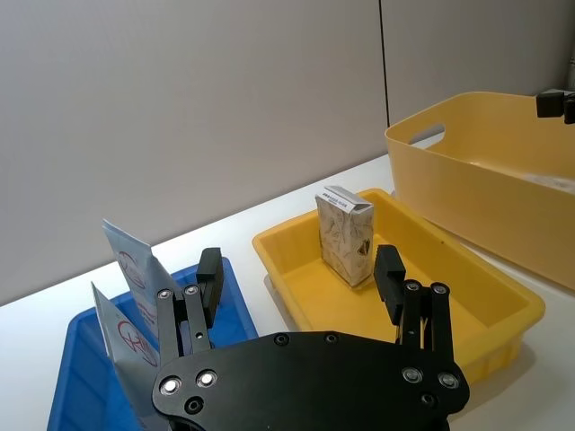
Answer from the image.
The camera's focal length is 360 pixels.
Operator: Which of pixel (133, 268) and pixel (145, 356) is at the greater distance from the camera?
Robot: pixel (133, 268)
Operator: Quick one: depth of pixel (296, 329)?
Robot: 39.0 centimeters
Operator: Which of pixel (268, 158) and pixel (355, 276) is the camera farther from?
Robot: pixel (268, 158)
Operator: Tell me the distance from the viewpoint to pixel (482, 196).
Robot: 36.9 centimeters
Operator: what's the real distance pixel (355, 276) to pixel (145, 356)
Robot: 24.3 centimeters
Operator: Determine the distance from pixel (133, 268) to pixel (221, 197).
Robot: 30.5 centimeters
